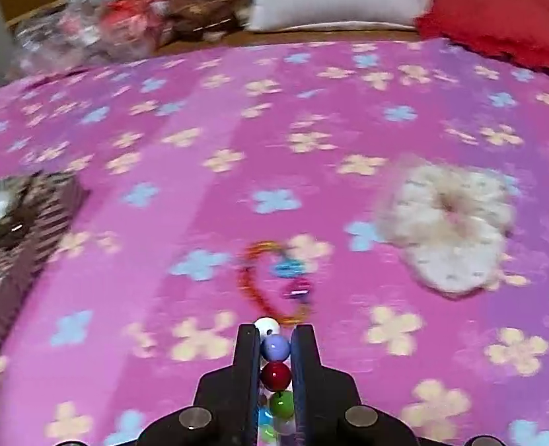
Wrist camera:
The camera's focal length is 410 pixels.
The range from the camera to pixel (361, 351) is 0.25 m.
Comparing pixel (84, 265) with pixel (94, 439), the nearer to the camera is pixel (94, 439).
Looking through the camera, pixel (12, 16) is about 1.15 m away.
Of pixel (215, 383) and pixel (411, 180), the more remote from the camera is pixel (411, 180).
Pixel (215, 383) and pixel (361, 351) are 0.18 m apart.
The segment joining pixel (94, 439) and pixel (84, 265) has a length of 0.17 m.
